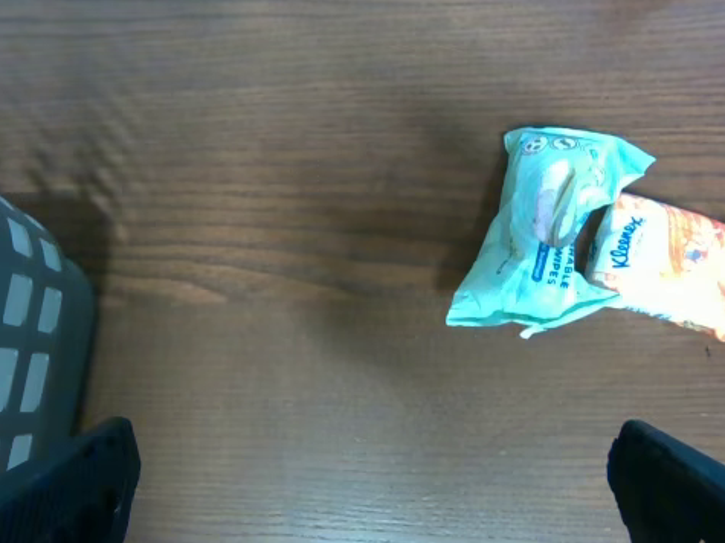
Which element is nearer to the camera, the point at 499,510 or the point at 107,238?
the point at 499,510

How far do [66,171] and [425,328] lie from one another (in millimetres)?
245

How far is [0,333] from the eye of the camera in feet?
0.661

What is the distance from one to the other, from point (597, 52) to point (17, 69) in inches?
15.01

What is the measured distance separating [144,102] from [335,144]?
0.131 meters

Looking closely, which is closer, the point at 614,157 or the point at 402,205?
the point at 614,157

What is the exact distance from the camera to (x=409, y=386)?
0.853 feet

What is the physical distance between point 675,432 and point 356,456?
0.160 metres

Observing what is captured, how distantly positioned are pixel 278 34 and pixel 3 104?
0.625 ft

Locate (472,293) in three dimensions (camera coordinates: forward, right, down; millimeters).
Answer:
(232, 52, 10)

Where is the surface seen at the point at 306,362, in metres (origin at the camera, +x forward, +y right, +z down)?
(0.269, -0.030, 0.049)

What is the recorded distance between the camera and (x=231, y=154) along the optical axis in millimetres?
305

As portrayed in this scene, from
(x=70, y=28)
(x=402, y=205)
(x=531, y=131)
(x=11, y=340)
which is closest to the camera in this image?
(x=11, y=340)

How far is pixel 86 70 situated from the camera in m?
0.333

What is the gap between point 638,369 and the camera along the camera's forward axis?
251 millimetres

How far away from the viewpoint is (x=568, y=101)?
0.292 metres

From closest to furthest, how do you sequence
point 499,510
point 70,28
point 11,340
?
1. point 11,340
2. point 499,510
3. point 70,28

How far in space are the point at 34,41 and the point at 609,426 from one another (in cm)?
43.5

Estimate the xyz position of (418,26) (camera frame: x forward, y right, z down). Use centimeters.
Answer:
(31.6, 3.6, -15.7)

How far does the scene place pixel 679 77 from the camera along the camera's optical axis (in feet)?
0.950

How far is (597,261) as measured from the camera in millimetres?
239

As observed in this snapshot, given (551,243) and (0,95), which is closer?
(551,243)

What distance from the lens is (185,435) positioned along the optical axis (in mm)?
266
